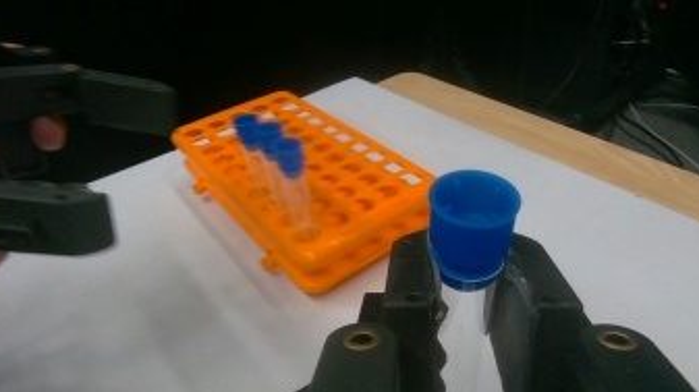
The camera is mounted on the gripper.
1. What is the maximum extent of the blue cap at [471, 196]? No need to be exact. Reply in plain English.
Probably 2cm.
2. Distance from camera: which is greater, the blue cap at [471, 196] or the orange plastic tray? Reply in plain English.
The orange plastic tray sits farther back.
